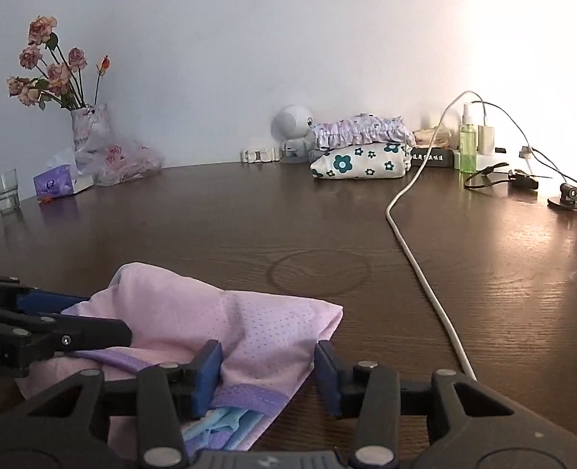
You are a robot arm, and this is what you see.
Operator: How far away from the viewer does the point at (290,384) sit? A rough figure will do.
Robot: 13 centimeters
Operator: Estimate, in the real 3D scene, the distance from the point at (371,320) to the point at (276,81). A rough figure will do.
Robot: 77 centimeters
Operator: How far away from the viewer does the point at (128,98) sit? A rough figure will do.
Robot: 99 centimeters
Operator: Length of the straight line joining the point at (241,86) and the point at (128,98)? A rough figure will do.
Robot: 39 centimeters
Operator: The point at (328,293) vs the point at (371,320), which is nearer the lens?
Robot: the point at (371,320)
